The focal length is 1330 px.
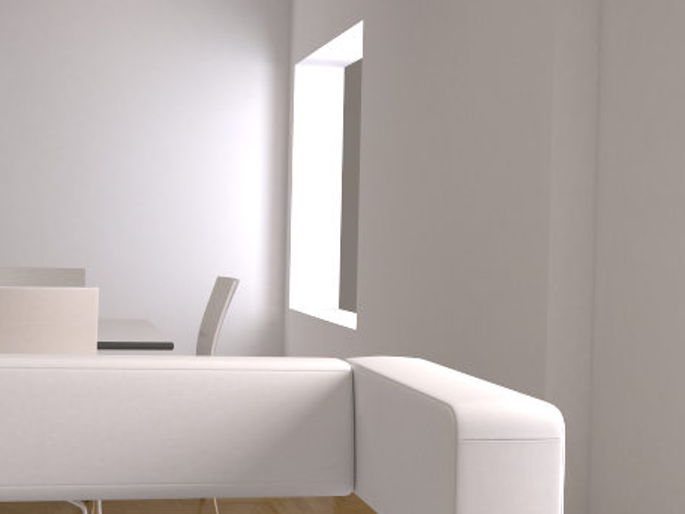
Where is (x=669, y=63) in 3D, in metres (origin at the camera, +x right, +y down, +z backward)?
(1.12, -0.66, -4.59)

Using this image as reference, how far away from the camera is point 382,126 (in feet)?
25.4

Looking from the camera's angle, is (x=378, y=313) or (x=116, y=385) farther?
(x=378, y=313)

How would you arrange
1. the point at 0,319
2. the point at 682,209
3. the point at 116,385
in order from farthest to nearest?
1. the point at 682,209
2. the point at 0,319
3. the point at 116,385

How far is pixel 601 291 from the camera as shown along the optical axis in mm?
5110

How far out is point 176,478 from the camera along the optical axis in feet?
8.28

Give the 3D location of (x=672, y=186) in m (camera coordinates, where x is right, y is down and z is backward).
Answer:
(1.12, -0.24, -4.55)

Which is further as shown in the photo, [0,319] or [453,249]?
[453,249]

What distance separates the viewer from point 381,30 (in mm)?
7814

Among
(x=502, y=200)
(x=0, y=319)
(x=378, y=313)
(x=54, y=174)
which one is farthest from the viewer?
(x=54, y=174)

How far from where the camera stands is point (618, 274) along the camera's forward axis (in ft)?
16.3

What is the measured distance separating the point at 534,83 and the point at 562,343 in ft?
3.45

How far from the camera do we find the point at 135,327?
5265 mm

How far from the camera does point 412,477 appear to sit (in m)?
2.21

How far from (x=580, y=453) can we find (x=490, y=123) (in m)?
1.53

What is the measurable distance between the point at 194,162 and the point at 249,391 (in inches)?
321

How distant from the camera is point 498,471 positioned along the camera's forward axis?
2020mm

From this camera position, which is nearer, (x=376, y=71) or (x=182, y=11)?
(x=376, y=71)

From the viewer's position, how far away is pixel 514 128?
5.56m

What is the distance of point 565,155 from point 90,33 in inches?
241

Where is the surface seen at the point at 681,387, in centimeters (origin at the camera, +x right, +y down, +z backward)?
(113, 43, -446)

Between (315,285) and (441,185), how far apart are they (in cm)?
414

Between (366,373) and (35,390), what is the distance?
63cm
